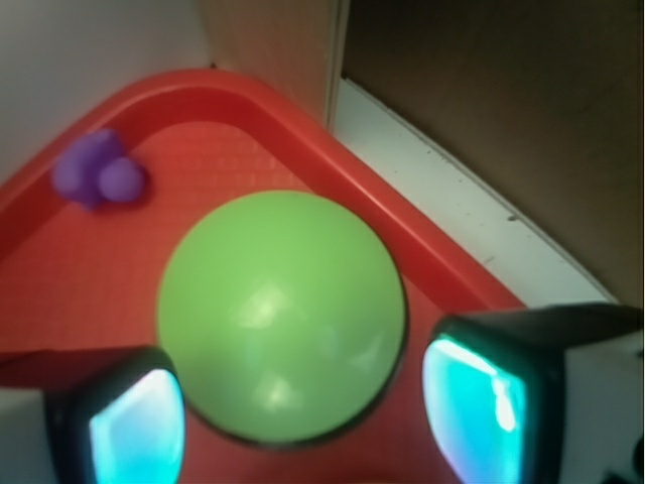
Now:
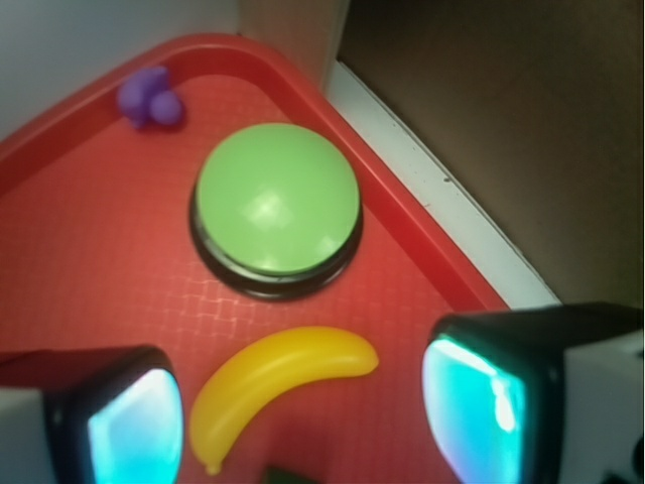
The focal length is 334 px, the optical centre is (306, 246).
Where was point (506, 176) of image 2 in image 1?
[602, 213]
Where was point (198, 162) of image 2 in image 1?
[173, 246]
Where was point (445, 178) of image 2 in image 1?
[510, 217]
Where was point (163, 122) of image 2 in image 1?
[120, 199]
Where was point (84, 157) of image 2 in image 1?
[33, 257]
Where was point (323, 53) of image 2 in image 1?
[321, 77]
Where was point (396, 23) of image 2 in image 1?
[418, 17]
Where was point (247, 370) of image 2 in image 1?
out of view
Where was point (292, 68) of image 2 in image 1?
[282, 99]
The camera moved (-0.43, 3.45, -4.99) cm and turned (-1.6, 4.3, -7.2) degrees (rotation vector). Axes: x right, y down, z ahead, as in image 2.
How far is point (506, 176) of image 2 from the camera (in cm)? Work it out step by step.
Match in image 1: (602, 213)
Lens distortion: too large to triangulate
Estimated depth ≈ 17.1 cm
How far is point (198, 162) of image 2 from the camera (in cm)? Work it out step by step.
Match in image 1: (173, 246)
Lens distortion: small
With the camera's turn undone = (173, 246) rotated by (1.6, -4.3, 7.2) degrees = (145, 218)
Shift in y = 218 − 162 = 56 px
Pixels from centre = 218 − 246 = -28 px
Depth = (focal length × move down − pixels from centre × move ahead) ÷ shift = (334 × 3.45 − (-28) × (-4.99)) ÷ 56 = (1152.3 − 139.72) ÷ 56 = 1012.58 ÷ 56 = 18.1 cm
